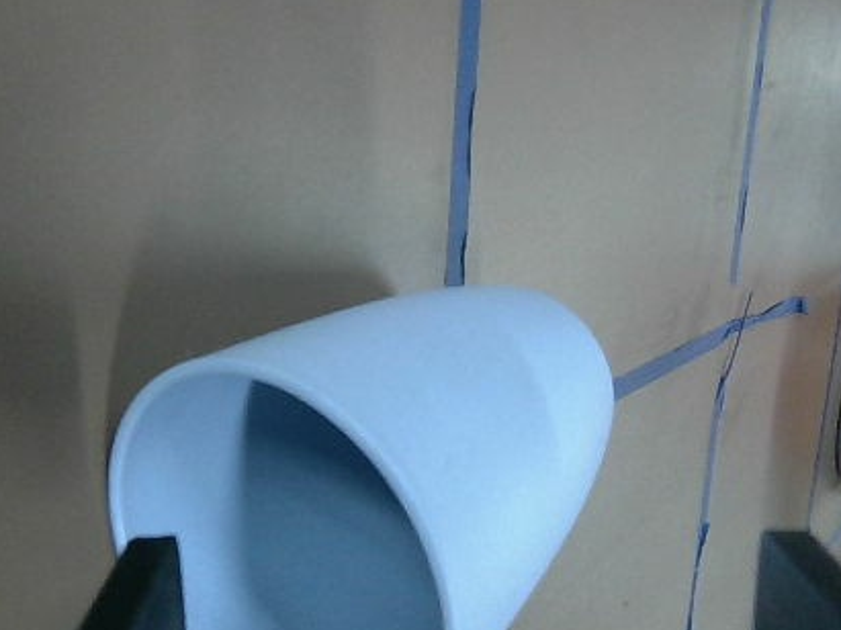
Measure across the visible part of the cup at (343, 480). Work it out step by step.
True size ≈ 7.4 cm
Edge pixels: (178, 367), (521, 602)
Size in the image = √((521 - 178)² + (602 - 367)²) = 416 px
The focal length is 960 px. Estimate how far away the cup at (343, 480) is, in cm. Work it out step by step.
Distance from the camera = focal length × true size / size in the image = 960 × 7.4 / 416 = 17.1 cm
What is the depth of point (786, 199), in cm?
51.8
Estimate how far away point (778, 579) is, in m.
0.14
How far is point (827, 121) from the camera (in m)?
0.56
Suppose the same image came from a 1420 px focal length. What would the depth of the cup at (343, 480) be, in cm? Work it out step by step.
Distance from the camera = focal length × true size / size in the image = 1420 × 7.4 / 416 = 25.3 cm
